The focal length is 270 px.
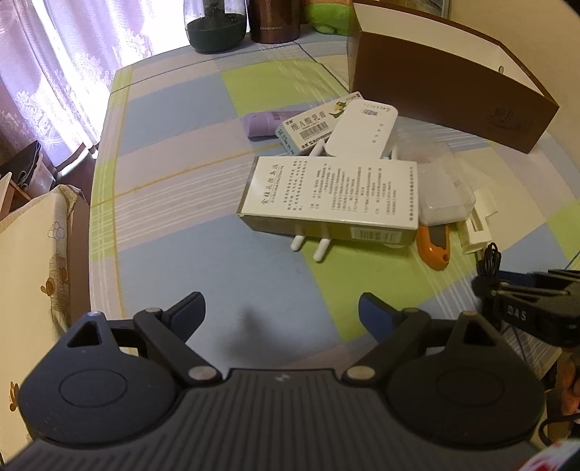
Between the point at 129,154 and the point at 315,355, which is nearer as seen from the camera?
the point at 315,355

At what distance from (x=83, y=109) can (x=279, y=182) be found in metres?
1.572

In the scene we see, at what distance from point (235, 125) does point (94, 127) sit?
1483 mm

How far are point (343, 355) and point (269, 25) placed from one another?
1.874ft

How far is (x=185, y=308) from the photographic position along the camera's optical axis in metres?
0.119

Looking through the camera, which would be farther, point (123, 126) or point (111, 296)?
point (123, 126)

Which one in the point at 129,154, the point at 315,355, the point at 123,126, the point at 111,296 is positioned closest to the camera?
the point at 315,355

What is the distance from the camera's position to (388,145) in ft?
0.795

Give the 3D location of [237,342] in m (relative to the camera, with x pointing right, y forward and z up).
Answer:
(-0.035, 0.203, -0.089)

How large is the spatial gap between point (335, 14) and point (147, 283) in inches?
23.55

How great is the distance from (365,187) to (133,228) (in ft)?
0.755

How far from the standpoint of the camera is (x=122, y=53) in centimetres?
100.2

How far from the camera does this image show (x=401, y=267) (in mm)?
231

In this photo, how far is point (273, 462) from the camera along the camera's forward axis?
0.114ft

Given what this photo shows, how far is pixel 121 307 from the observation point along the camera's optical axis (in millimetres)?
215

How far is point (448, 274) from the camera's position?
22.5 cm

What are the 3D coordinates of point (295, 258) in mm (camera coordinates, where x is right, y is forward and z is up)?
(13, 238, -24)

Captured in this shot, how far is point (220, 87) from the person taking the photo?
1.243ft

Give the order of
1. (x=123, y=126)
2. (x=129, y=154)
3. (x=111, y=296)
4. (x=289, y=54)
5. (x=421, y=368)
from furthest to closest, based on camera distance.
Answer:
(x=289, y=54) → (x=123, y=126) → (x=129, y=154) → (x=111, y=296) → (x=421, y=368)

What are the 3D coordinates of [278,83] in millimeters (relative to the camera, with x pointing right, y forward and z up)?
(-5, 380, 233)

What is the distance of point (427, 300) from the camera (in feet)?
0.703

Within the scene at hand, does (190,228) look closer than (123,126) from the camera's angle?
Yes

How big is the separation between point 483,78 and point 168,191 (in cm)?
42.2
